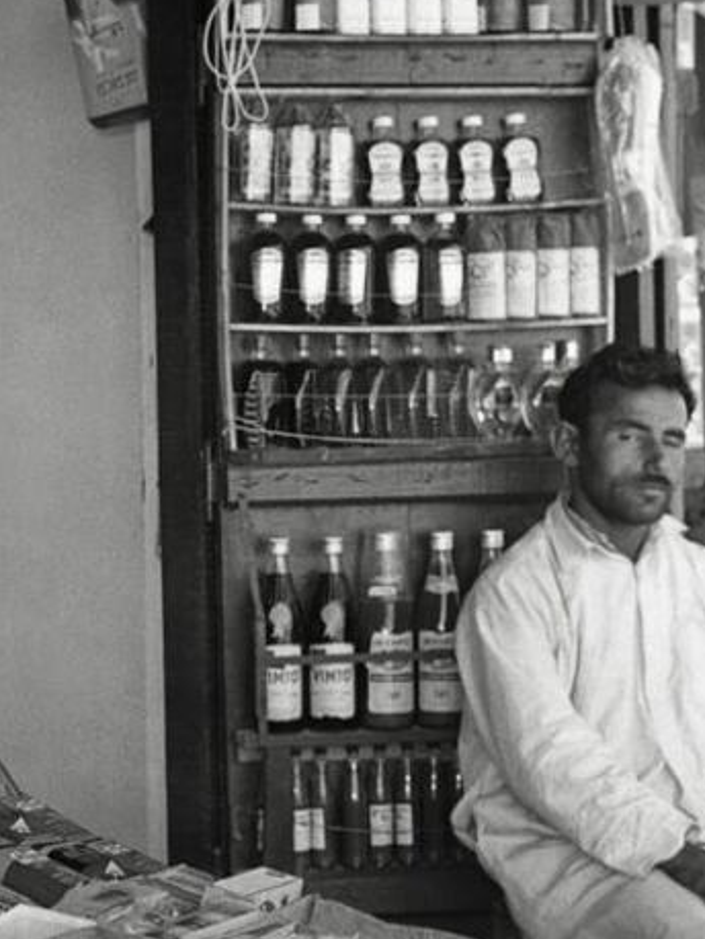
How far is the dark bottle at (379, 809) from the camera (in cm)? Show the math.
Edge pixels: (382, 753), (381, 865)
True size ~ 25.1 cm
Size in the image = sqrt((382 - 381)**2 + (865 - 753)**2) = 112 px
Focal length ~ 2100 px
Depth = focal length * true size / size in the image = 2100 * 25.1 / 112 = 470.6 cm
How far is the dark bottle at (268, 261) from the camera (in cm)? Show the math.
Edge pixels: (266, 213), (266, 321)
True size ~ 24.5 cm
Size in the image = 321 - 213 = 108 px
Depth = focal length * true size / size in the image = 2100 * 24.5 / 108 = 476.4 cm
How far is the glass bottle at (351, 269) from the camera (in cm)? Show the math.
Edge pixels: (354, 213), (354, 323)
True size ~ 25.0 cm
Size in the image = 323 - 213 = 110 px
Depth = focal length * true size / size in the image = 2100 * 25.0 / 110 = 477.3 cm
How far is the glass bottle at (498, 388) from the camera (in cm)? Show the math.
Edge pixels: (489, 347), (504, 442)
True size ~ 22.0 cm
Size in the image = sqrt((504 - 489)**2 + (442 - 347)**2) = 96 px
Depth = focal length * true size / size in the image = 2100 * 22.0 / 96 = 481.2 cm
